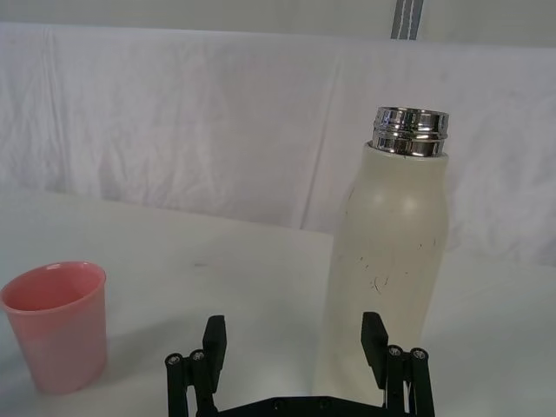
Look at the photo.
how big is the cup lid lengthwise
3.8cm.
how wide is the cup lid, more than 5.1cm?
No.
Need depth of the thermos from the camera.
19.4cm.
